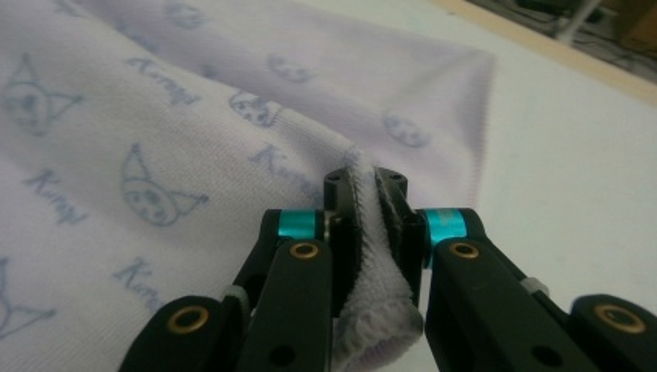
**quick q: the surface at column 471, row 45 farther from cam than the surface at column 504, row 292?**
Yes

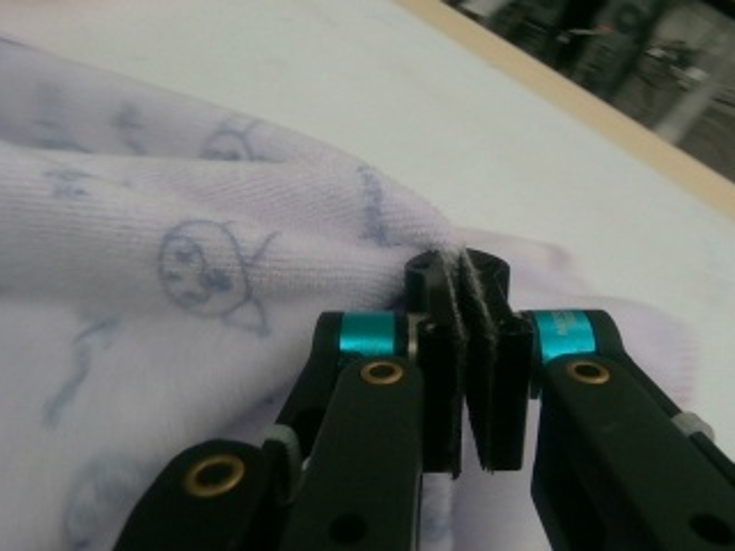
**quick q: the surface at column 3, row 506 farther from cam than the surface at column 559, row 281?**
No

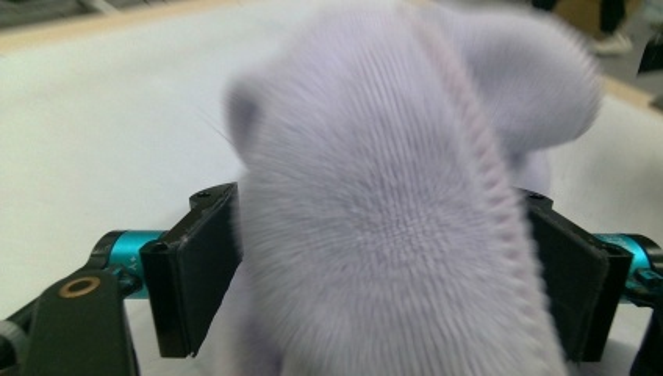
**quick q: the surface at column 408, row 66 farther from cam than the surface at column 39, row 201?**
No

